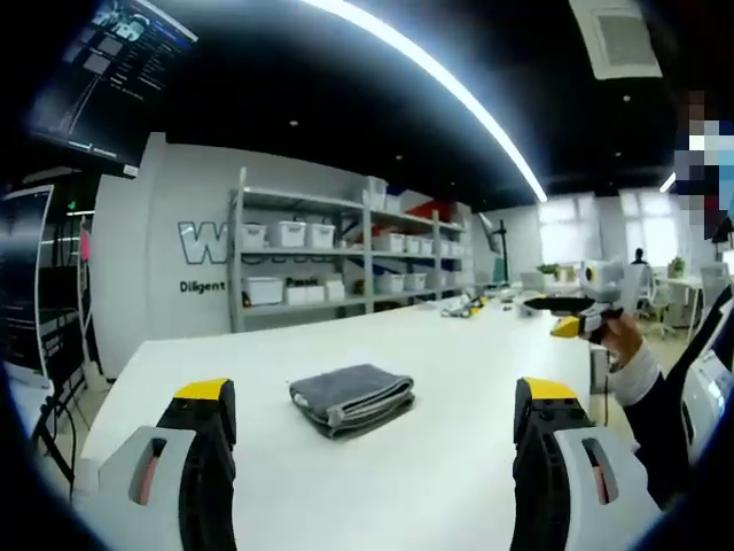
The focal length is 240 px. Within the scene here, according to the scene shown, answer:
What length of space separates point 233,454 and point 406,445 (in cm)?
26.1

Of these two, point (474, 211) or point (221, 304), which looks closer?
point (221, 304)

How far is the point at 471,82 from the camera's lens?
6.218 ft

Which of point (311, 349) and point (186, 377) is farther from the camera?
point (311, 349)

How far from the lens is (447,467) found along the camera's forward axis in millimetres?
234

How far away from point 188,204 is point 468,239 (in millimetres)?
5335

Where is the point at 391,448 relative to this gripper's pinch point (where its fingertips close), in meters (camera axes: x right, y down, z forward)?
(0.032, 0.204, 0.168)

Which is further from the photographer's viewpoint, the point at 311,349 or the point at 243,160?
the point at 243,160

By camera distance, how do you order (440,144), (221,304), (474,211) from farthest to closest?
(474,211), (440,144), (221,304)

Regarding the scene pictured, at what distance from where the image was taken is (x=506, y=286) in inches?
76.89

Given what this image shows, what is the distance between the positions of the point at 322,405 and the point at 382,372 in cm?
17.6

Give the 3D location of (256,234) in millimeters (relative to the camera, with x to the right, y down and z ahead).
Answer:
(-1126, -396, 2171)

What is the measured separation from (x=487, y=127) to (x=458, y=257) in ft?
9.60

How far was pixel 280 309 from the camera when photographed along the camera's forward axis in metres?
2.35

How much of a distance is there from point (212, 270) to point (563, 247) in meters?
6.78

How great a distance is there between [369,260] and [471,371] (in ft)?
8.12

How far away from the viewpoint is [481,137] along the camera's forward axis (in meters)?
3.01

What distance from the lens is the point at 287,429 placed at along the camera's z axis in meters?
0.33

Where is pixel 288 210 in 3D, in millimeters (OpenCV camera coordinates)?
(-1065, -828, 2919)

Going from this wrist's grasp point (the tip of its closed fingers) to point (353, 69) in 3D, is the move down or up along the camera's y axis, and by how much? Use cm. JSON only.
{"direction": "up", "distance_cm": 216.1}

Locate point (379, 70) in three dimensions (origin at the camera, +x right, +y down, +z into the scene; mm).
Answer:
(78, -2127, 1867)

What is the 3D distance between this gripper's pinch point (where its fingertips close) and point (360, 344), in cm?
75.8

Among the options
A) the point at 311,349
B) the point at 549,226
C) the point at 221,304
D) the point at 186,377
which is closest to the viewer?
the point at 186,377

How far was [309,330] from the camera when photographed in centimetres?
109.6

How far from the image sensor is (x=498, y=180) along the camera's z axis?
14.622 feet

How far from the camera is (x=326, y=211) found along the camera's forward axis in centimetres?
312.7

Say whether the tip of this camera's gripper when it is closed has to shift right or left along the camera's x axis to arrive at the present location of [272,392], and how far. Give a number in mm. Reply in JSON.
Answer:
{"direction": "left", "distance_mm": 219}
